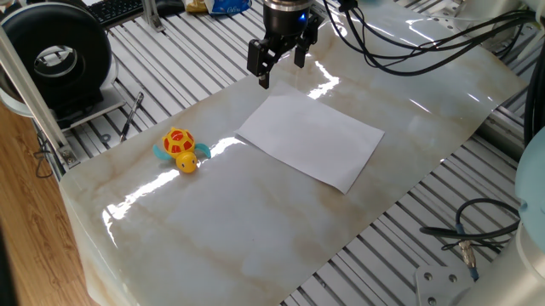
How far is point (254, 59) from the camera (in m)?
0.660
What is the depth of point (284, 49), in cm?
68.9
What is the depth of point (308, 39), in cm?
73.4
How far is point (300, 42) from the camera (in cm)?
69.5
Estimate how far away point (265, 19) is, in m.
0.641
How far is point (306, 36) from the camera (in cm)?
73.9
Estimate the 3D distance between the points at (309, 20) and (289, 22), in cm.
9.1
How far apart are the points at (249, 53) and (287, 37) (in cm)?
7.1
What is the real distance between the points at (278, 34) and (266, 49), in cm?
4.8
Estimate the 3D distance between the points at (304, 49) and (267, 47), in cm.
7.7
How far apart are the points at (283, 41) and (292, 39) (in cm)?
2.8
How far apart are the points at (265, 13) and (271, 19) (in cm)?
1.6
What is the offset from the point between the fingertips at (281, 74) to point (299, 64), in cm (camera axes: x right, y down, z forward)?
3.5, -2.3, 1.4
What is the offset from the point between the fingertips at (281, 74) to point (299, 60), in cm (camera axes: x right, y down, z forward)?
3.5, -2.8, 0.8
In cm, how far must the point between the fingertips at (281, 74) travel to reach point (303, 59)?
5.0
